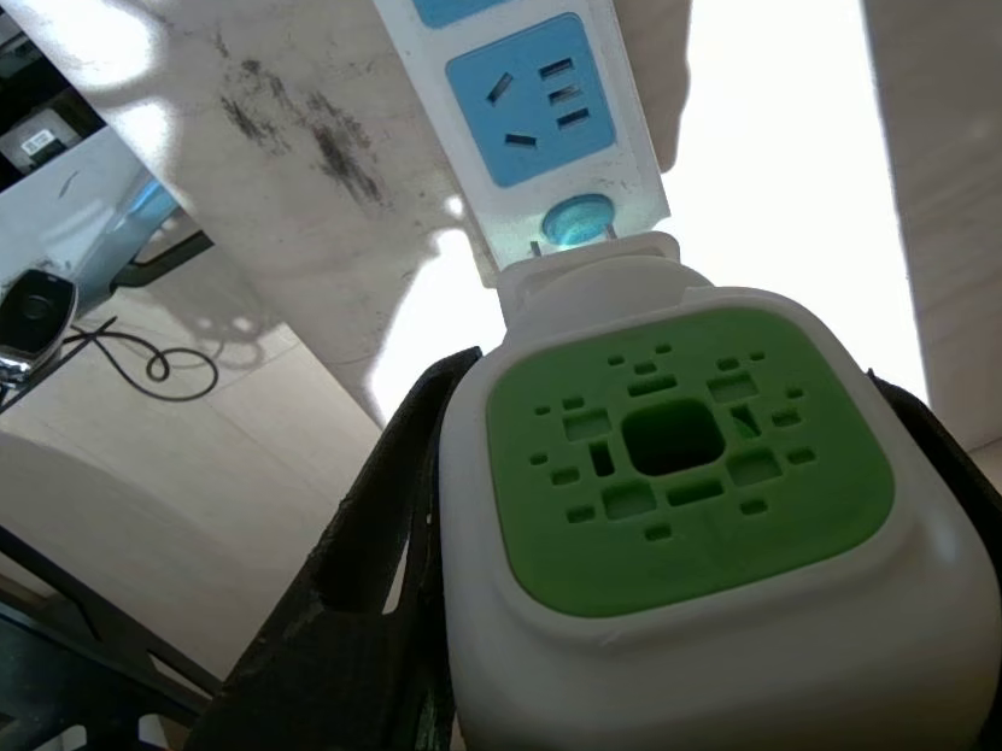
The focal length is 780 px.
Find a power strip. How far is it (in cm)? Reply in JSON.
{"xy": [508, 47], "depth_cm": 18.5}
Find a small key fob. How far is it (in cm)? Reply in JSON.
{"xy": [36, 306], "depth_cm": 37.5}
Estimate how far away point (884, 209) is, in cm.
26.5
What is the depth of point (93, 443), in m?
1.181
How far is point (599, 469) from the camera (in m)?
0.081
